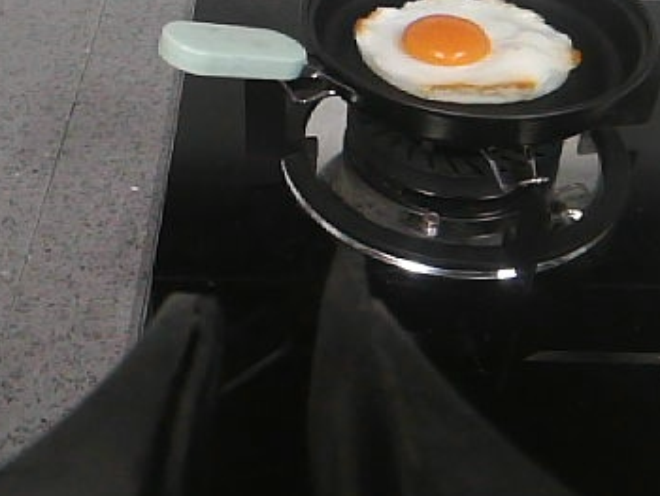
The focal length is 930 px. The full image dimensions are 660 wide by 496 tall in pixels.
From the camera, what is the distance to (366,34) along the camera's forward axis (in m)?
0.457

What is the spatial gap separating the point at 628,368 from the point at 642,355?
0.010m

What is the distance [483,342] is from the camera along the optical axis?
0.408 metres

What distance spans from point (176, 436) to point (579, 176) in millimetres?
416

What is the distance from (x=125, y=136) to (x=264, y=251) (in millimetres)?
117

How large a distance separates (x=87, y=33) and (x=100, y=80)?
5.2cm

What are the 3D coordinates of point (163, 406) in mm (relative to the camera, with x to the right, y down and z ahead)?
(-15, 14, 85)

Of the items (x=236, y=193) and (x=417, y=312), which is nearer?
(x=417, y=312)

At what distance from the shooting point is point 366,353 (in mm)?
96

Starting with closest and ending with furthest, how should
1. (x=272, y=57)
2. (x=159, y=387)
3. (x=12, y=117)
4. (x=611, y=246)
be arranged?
(x=159, y=387)
(x=272, y=57)
(x=611, y=246)
(x=12, y=117)

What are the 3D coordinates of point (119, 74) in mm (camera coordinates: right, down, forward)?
(-124, -102, 535)

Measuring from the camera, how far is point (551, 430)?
1.244 feet

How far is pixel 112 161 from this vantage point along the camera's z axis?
48.1cm

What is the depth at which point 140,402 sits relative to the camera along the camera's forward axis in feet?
0.276

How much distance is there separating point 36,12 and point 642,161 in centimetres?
37.5

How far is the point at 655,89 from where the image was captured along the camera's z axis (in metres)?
0.487

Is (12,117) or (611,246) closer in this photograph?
(611,246)

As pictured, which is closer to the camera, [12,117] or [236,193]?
[236,193]

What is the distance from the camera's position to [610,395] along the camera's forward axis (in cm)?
39.2

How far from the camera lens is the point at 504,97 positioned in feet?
1.391

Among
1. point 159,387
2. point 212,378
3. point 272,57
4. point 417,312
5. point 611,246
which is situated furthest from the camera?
point 611,246

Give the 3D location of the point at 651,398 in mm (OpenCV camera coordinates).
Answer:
(129, 60, 393)

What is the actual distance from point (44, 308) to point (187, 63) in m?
0.134
